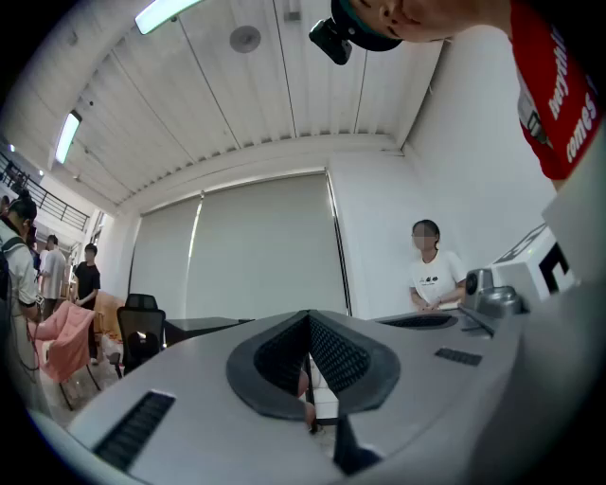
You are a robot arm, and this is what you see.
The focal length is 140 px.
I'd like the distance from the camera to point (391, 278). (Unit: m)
Roughly 1.04 metres from the viewpoint.
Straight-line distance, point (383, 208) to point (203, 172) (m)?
2.26 metres
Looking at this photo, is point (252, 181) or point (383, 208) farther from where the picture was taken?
Point (252, 181) is deeper.
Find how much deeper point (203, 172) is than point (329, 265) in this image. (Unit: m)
Around 0.30 metres deeper.
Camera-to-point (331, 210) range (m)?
Roughly 1.49 metres.
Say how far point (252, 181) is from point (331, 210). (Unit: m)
Looks like 1.07 metres.
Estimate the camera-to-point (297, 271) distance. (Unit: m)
Looks like 1.31 metres.
